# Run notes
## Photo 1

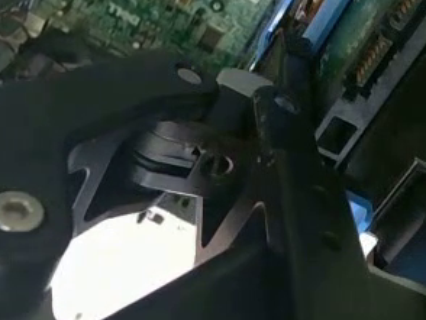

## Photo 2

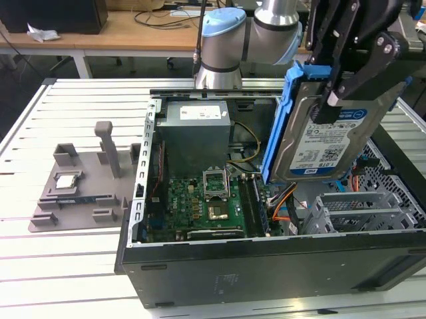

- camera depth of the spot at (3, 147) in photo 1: 7.9 centimetres
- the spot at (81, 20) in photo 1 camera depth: 48.1 centimetres
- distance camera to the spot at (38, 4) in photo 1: 47.9 centimetres
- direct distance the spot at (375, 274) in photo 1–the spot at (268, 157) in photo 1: 2.6 centimetres
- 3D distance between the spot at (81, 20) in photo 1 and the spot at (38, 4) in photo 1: 3.5 centimetres
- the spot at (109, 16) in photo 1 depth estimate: 47.5 centimetres
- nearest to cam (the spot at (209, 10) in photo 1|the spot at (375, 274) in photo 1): the spot at (375, 274) in photo 1
